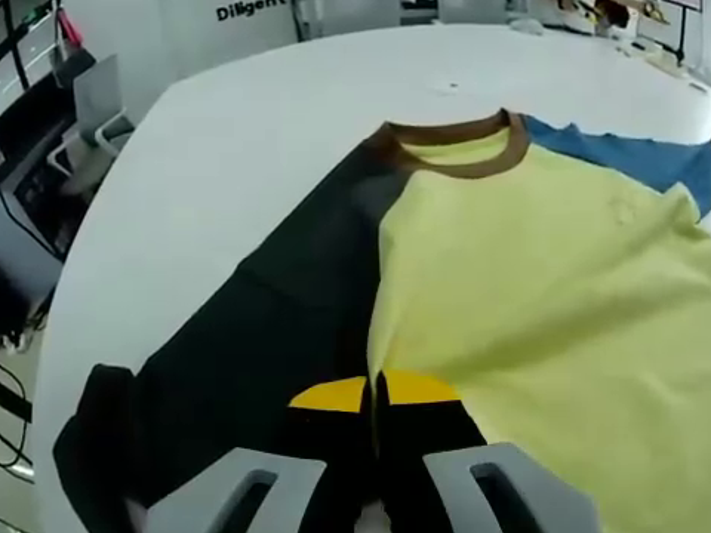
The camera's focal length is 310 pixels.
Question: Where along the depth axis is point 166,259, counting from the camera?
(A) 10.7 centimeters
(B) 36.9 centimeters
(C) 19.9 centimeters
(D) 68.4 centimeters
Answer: (C)

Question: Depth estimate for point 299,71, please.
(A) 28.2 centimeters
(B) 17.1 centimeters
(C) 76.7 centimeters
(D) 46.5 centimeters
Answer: (D)

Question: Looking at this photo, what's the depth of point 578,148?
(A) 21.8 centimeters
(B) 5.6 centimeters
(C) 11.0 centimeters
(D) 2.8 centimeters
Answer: (A)

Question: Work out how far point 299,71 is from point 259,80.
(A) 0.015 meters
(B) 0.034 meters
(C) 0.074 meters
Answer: (C)

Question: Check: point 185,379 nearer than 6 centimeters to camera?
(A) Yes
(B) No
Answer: (B)

